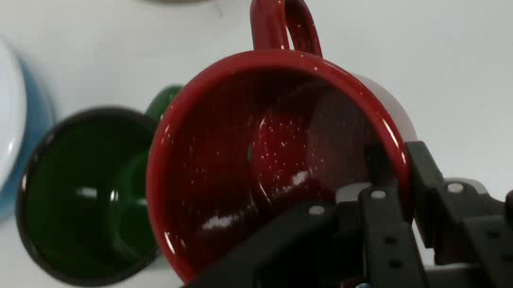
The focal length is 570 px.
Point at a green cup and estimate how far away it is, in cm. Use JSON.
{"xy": [82, 218], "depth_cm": 31.8}
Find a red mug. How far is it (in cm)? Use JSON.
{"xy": [269, 129], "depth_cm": 25.4}
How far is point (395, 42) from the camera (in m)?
0.353
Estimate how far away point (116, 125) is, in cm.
30.0
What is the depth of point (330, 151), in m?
0.249
